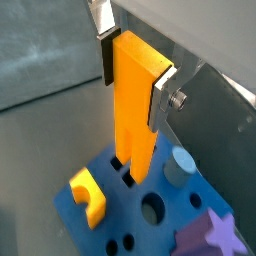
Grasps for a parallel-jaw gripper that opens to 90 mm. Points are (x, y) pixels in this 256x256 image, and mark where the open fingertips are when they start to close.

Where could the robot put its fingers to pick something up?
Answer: [[80, 209], [102, 187]]

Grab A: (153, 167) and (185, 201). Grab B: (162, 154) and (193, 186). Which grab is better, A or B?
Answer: B

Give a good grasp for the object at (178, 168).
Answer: [[162, 156], [192, 183]]

